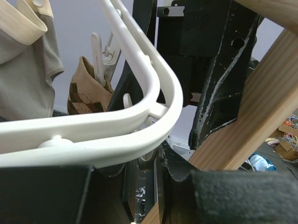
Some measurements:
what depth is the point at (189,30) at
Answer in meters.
0.16m, roughly.
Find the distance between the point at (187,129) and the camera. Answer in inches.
It's roughly 35in from the lens.
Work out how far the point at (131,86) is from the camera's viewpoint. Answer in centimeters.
Maybe 15cm.
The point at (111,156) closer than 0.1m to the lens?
Yes.
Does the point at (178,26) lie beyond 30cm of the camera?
No.
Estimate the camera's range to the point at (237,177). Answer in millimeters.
Roughly 33mm.
